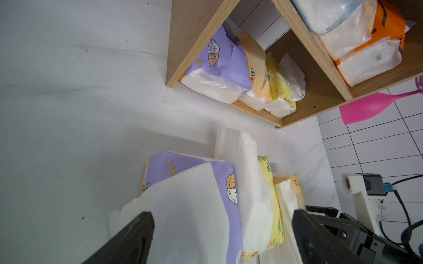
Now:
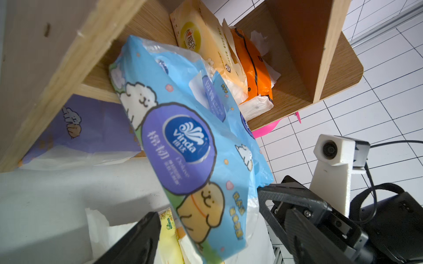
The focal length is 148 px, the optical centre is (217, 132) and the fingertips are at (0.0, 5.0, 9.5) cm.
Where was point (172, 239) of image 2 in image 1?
[271, 180]
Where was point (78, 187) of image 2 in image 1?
[201, 114]
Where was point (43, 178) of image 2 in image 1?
[185, 99]
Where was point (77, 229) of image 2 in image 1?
[201, 143]
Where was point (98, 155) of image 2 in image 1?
[225, 81]
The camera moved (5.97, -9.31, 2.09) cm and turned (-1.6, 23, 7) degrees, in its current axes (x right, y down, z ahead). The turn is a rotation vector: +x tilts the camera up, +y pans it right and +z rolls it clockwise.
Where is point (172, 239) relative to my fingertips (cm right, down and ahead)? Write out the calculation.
In image 1: (271, 180)
Lens distortion: small
Corrected for the turn = (271, 180) rotated by (1.6, -23, -7) degrees = (214, 170)
Disparity in y = 170 - 239 = -69 px
Pixels from centre = 170 - 132 = 38 px
Depth = (focal length * move down - pixels from centre * move ahead) / disparity = (148 * (-9.31) - 38 * 2.09) / (-69) = (-1377.88 - 79.42) / (-69) = -1457.3 / (-69) = 21.1 cm
Right of the camera ~ -6.4 cm
Down from the camera ~ 14.3 cm
From the fingertips = (right, down, depth) - fingertips = (-6.4, 14.3, 21.1) - (0.0, 5.0, 9.5) = (-6.4, 9.3, 11.6) cm
Would closing now pinch that exact spot? no
